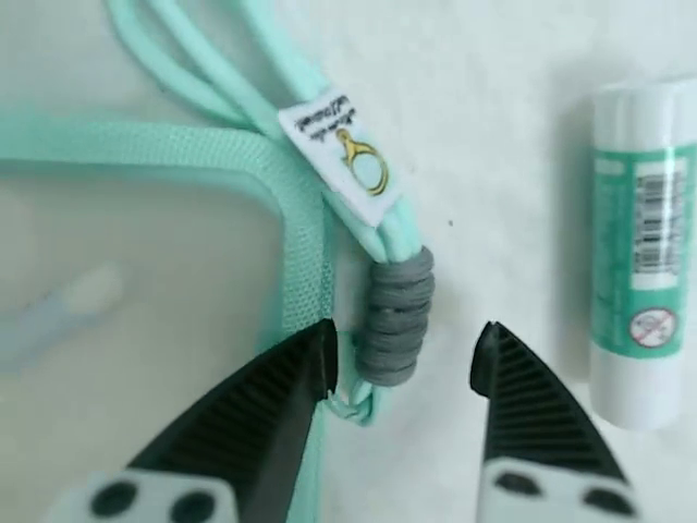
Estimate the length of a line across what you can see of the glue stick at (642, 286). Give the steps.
Actual size ≈ 8.7 cm
Opposite edges: (640, 429), (645, 83)
Apparent size = √((645 - 640)² + (429 - 83)²) = 346 px
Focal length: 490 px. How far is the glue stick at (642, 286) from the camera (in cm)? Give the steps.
Depth = focal length · actual size / apparent size = 490 · 8.7 / 346 = 12.3 cm
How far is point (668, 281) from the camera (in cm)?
11.7
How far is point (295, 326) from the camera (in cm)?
14.1
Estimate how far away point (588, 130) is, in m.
0.12
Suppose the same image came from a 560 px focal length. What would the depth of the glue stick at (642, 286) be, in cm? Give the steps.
Depth = focal length · actual size / apparent size = 560 · 8.7 / 346 = 14.1 cm
